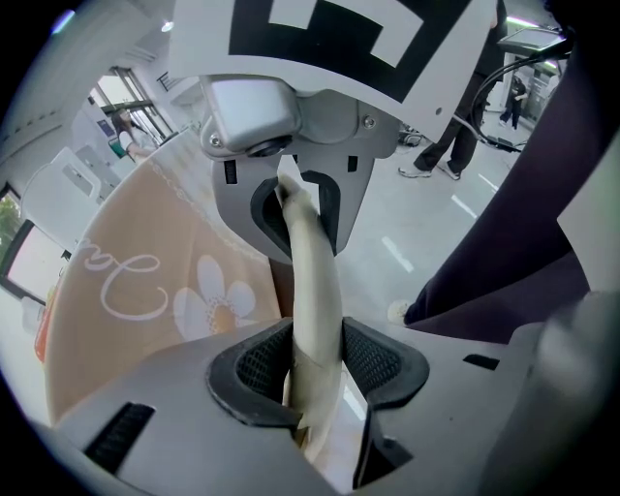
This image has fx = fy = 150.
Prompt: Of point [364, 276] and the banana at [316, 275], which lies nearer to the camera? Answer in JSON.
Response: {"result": "banana at [316, 275]"}

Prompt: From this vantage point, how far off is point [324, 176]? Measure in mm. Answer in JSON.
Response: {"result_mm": 82}

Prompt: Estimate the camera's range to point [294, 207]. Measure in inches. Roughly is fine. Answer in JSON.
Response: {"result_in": 5}

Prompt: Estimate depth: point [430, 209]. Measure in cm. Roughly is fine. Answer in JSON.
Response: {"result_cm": 84}

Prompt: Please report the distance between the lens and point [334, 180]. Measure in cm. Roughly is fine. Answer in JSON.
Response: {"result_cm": 8}

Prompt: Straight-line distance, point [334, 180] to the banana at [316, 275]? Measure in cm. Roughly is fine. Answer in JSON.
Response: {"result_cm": 6}

